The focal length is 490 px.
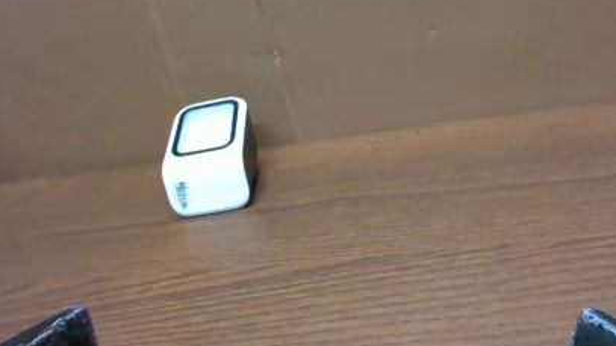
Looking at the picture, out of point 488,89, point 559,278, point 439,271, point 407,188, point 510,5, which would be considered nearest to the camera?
point 559,278

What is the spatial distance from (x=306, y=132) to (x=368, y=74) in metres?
0.115

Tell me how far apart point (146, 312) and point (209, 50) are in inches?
13.48

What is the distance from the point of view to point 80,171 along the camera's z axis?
75.1cm

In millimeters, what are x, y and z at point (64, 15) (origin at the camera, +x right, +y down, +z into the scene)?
(-315, -204, 641)

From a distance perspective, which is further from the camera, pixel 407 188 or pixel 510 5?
pixel 510 5

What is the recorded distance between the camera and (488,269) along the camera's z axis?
14.29 inches

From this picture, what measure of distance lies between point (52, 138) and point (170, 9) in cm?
28.4

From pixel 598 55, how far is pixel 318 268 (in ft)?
1.343

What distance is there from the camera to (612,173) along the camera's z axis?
0.432 meters

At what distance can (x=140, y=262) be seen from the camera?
0.486 m

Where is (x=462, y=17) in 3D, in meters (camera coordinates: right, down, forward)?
(0.178, -0.179, 0.550)

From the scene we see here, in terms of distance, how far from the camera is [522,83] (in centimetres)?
57.2

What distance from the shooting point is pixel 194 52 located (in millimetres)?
630

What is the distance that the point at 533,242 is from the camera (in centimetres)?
37.6

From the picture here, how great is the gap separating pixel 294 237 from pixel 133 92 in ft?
1.156

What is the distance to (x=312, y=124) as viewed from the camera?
0.647 metres

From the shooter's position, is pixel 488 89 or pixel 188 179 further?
pixel 488 89

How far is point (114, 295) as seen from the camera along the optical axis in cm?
44.7

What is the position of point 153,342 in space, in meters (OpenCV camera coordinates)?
(-0.116, 0.128, 0.381)

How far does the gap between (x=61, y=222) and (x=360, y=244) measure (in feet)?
1.274

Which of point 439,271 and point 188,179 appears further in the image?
point 188,179

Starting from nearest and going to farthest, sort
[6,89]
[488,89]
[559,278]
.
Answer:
1. [559,278]
2. [488,89]
3. [6,89]
